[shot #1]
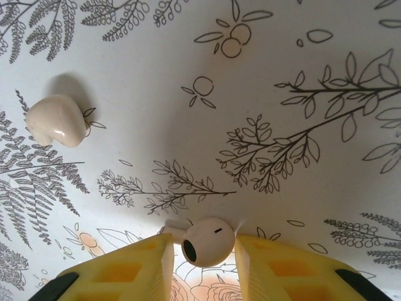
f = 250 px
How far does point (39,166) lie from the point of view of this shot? Roughly 0.112 m.
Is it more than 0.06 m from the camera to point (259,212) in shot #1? yes
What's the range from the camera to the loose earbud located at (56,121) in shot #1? 0.077 m, roughly.
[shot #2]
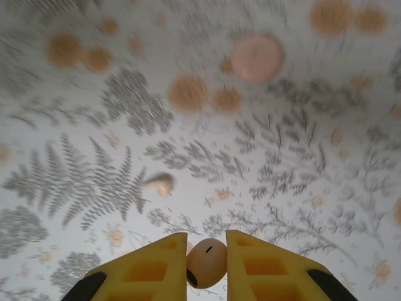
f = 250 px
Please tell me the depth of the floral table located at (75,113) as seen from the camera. Its depth is about 0.265 m.
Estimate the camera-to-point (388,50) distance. I'd estimate 0.254 m.
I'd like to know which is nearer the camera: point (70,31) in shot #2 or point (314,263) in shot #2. Closer: point (314,263) in shot #2
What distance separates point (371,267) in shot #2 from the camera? 0.244 m from the camera.
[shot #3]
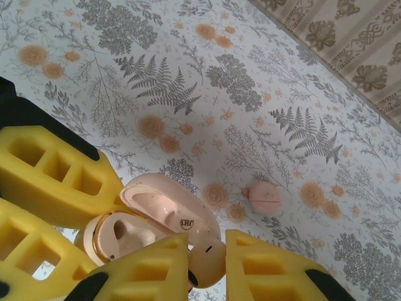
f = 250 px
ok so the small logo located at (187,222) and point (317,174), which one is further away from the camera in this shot Point (317,174) is further.
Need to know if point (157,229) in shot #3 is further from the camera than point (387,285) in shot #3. no
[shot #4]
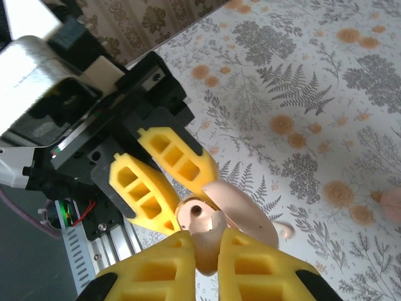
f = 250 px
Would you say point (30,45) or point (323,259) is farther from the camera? Point (323,259) is farther.
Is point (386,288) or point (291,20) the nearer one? Point (386,288) is closer to the camera.
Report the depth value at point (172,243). Somewhere near 0.081 m.
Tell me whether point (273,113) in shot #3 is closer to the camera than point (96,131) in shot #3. no
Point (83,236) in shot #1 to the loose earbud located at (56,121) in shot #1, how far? Just about 0.076 m.
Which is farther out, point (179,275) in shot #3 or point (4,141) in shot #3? It's point (4,141) in shot #3.
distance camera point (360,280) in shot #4 Depth: 0.321 m.
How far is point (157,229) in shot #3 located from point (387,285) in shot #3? roughly 0.465 m
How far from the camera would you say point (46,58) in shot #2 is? Roughly 0.269 m.
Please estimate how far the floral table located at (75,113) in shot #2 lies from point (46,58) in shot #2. roughly 0.072 m
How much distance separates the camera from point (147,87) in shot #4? Somewhere near 0.163 m.
